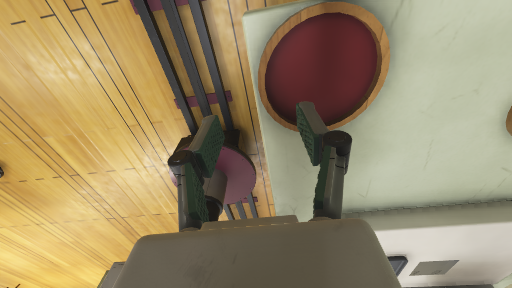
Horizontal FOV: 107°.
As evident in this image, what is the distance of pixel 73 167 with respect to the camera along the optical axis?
138.4 cm

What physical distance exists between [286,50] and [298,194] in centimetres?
22.3

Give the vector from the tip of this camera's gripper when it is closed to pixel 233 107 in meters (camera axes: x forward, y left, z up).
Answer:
(0.924, 0.128, 0.191)

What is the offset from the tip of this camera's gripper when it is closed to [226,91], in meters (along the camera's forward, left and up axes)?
(0.857, 0.157, 0.263)

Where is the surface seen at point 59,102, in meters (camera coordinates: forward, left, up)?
(1.079, 1.102, 0.233)

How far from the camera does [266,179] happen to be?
142.9 cm

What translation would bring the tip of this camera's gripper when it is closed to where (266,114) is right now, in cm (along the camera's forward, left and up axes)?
(7.4, -1.1, 2.2)

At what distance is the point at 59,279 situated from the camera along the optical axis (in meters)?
2.720

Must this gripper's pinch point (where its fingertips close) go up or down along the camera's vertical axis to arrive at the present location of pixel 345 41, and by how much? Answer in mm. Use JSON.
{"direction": "up", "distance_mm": 82}

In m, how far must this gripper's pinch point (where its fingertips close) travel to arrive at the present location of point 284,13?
0.105

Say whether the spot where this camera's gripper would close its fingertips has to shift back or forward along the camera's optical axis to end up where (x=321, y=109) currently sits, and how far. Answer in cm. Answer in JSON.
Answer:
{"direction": "forward", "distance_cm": 6.5}

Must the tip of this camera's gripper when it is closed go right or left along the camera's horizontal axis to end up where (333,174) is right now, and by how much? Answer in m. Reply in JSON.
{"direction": "right", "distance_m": 0.036}

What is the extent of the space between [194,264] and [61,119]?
5.211ft

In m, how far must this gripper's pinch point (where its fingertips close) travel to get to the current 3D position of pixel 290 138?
0.104

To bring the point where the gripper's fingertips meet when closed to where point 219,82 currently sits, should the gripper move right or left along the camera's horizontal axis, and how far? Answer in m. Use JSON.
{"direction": "left", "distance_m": 0.183}

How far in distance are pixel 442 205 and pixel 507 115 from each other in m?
0.176

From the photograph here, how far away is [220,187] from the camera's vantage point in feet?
3.092

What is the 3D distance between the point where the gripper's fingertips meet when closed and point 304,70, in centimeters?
8.7

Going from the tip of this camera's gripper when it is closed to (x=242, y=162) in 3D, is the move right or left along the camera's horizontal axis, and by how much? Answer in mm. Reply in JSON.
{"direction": "left", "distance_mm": 71}

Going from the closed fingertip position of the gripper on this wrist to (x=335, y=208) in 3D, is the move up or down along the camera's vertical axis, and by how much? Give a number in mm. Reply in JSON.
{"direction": "down", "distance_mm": 42}
